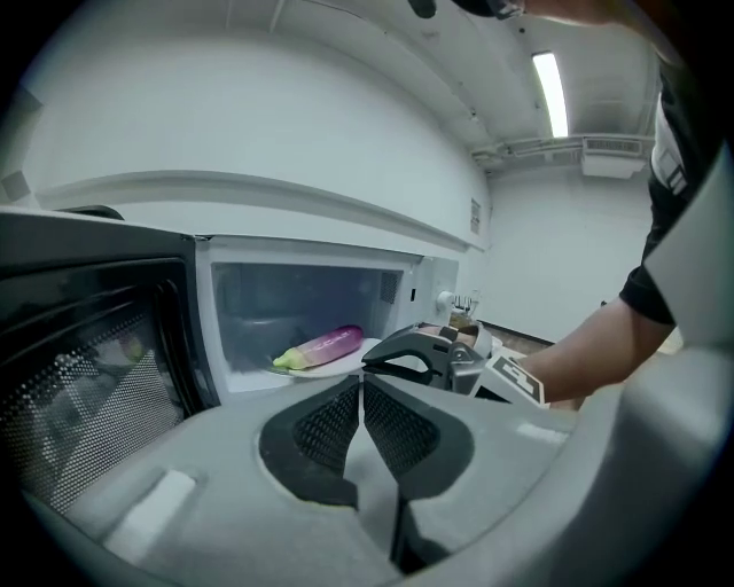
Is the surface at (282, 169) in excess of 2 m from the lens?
No.
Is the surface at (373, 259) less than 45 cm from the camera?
Yes.
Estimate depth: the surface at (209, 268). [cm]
15.4 cm.
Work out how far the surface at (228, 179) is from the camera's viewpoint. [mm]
828 mm.
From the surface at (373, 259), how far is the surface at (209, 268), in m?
0.214 m.
